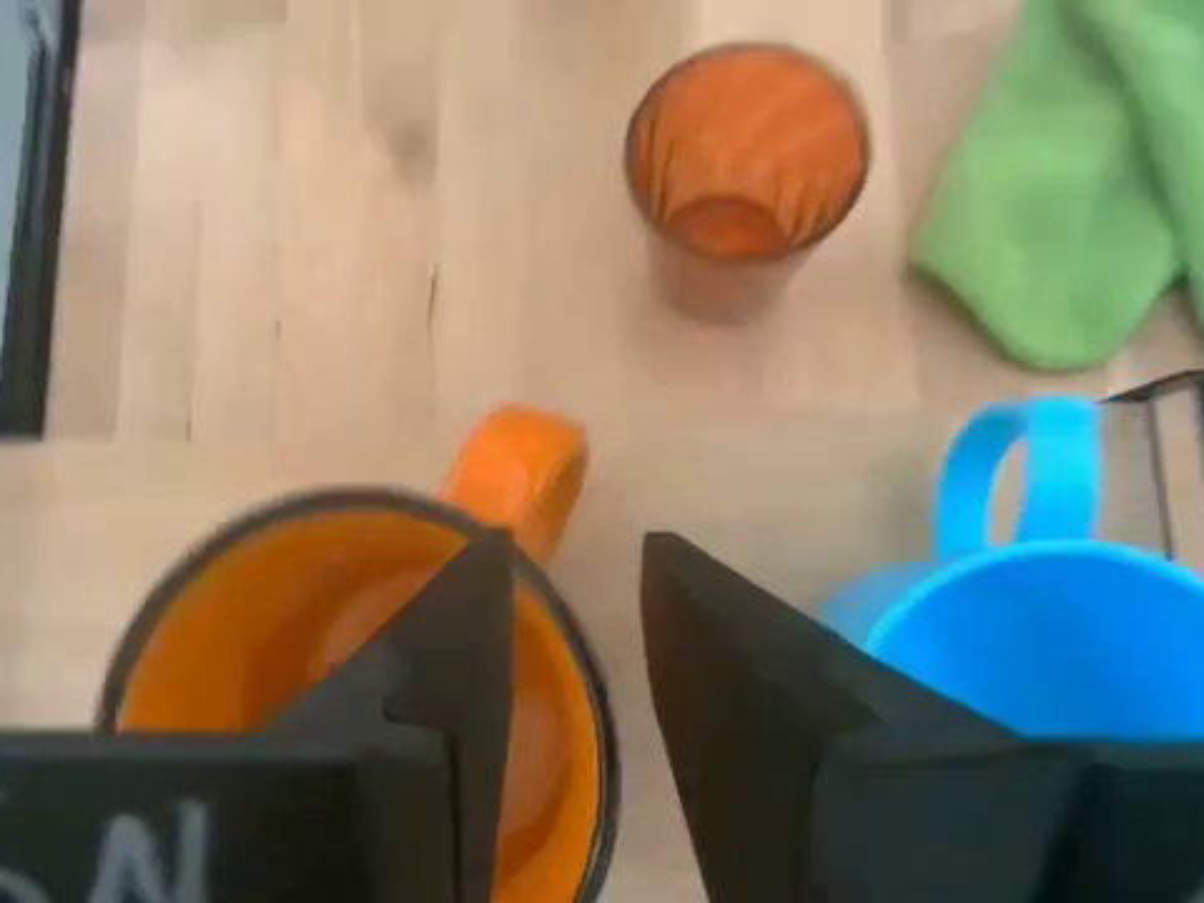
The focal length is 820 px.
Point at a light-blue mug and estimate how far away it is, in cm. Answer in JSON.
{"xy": [1054, 628], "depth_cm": 20.4}
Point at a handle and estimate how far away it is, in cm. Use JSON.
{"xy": [1049, 422], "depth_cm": 18.0}
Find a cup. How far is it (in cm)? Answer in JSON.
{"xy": [748, 134], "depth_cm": 36.7}
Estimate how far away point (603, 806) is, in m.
0.158
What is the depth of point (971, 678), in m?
0.227
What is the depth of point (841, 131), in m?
0.319
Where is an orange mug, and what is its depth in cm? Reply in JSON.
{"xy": [309, 573], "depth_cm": 20.4}
